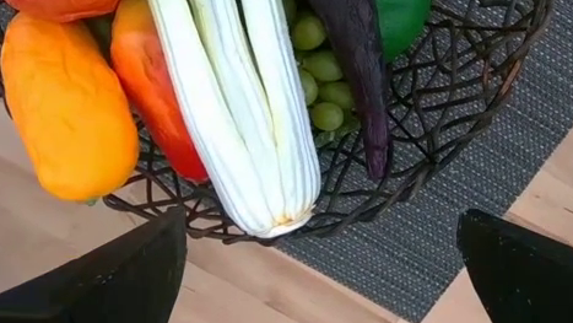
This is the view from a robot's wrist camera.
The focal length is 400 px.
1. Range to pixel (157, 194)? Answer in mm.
349 millimeters.
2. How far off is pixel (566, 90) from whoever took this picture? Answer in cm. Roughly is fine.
30 centimeters.
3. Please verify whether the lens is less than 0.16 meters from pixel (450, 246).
No.
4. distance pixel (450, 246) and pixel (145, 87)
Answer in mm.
273 millimeters.
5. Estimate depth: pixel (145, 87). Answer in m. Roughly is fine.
0.21 meters.
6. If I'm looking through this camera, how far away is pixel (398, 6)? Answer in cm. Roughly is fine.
23 centimeters.
